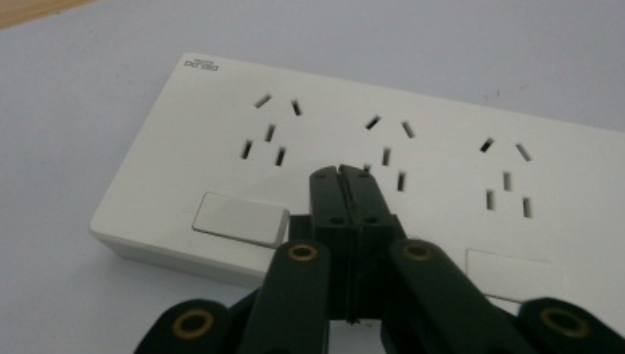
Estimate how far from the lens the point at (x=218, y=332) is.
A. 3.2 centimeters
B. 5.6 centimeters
B
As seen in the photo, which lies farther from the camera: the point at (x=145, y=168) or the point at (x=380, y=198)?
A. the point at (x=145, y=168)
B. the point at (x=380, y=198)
A
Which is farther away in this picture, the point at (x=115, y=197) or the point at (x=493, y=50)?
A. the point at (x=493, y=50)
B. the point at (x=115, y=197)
A
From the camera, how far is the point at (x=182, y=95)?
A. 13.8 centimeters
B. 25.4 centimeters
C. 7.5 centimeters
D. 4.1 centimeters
A
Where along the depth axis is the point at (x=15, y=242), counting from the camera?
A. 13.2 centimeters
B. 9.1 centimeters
A
